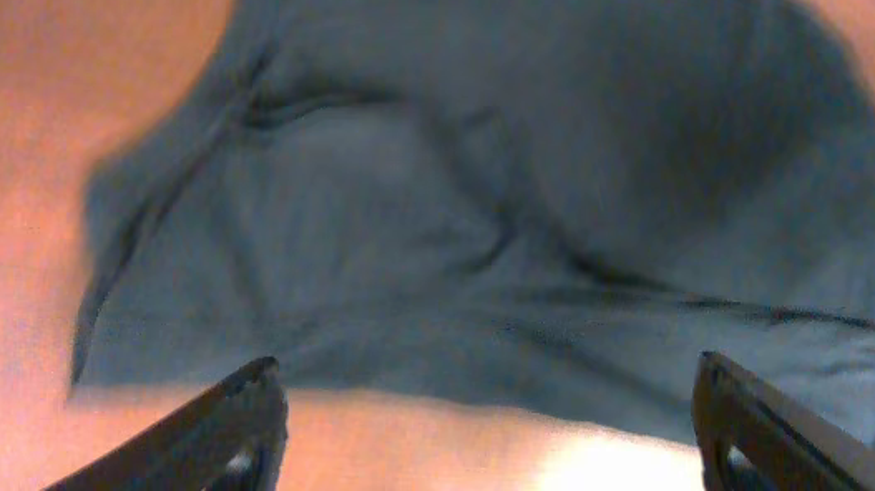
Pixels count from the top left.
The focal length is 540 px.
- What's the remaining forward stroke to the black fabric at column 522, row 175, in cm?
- about 25.6 cm
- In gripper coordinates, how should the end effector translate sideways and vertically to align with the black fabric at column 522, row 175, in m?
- right 0.019 m / down 0.074 m
